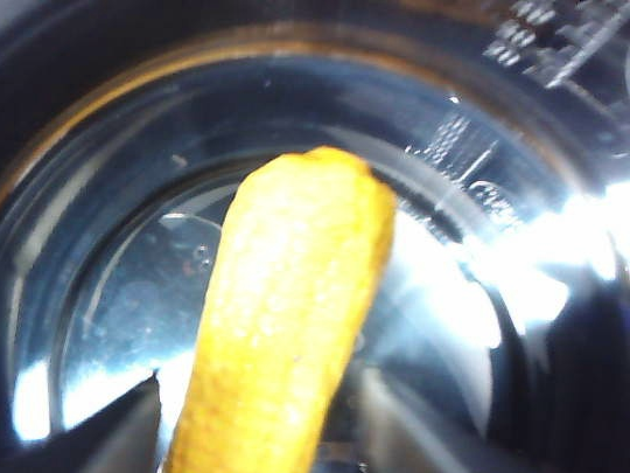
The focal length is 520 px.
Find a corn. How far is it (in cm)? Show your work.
Location: (309, 221)
Endpoints: (198, 343), (339, 380)
Span in the image = sqrt((339 - 198)^2 + (380 - 343)^2) = 146 px
True span ≈ 3.0 cm
Distance from the camera = focal length * true span / span in the image = 520 * 3.0 / 146 = 10.7 cm
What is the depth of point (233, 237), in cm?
11.0
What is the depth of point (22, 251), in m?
0.151
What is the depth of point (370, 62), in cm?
13.6
